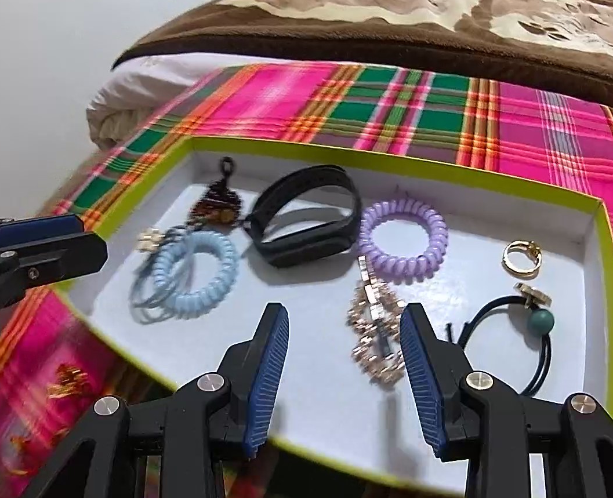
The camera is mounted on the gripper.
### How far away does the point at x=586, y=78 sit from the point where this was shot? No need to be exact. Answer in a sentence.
The depth of the point at x=586, y=78 is 31 centimeters.

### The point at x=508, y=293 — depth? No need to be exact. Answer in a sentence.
The point at x=508, y=293 is at a depth of 16 centimeters.

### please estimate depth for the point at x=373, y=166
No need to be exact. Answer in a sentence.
The camera sees the point at x=373, y=166 at a depth of 20 centimeters.

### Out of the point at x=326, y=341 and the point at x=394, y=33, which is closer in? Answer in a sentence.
In the comparison between the point at x=326, y=341 and the point at x=394, y=33, the closer to the camera is the point at x=326, y=341.

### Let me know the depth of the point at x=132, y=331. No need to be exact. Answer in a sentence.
The image puts the point at x=132, y=331 at a depth of 18 centimeters.

